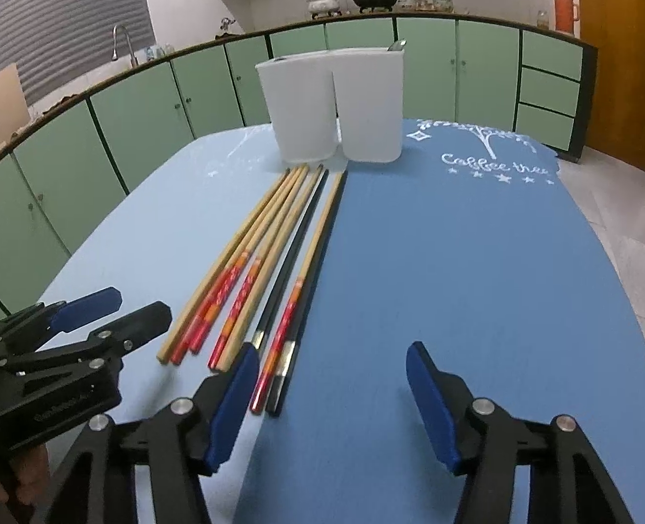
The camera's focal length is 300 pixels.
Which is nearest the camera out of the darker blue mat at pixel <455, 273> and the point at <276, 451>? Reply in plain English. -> The point at <276, 451> is the nearer one.
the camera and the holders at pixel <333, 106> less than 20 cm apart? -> No
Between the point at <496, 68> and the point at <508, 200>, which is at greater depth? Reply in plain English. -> The point at <496, 68> is farther.
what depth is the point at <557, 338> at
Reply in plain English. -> 13.4 cm or so.
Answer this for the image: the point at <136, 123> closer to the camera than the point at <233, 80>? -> Yes
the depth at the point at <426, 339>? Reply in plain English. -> Roughly 15.3 cm from the viewpoint.
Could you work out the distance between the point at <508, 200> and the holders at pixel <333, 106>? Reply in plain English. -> Close to 19.9 cm.
